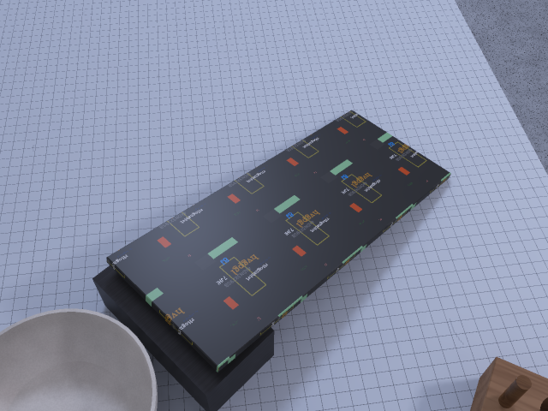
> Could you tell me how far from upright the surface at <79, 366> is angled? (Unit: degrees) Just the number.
90
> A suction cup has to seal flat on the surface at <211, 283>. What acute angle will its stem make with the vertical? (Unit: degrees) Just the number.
10
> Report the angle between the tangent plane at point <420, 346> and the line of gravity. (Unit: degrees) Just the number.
90
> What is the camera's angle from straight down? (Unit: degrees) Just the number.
37
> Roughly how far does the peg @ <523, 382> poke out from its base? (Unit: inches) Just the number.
1
